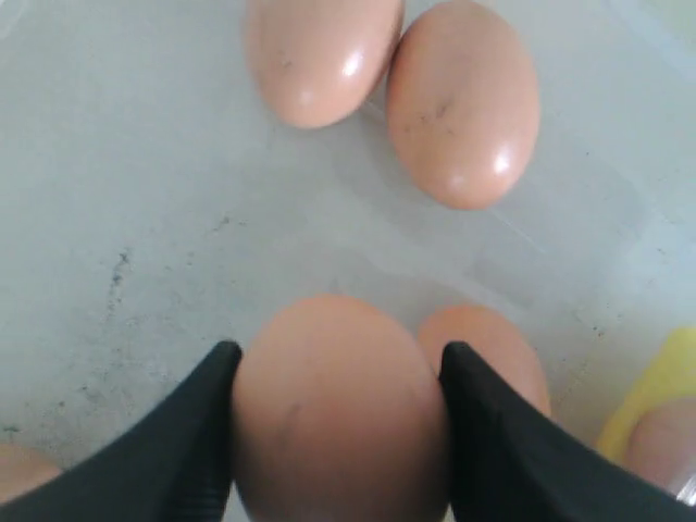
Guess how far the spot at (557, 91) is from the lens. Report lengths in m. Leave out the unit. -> 0.182
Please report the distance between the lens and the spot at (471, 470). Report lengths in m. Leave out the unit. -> 0.097
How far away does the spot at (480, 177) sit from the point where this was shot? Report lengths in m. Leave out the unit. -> 0.142
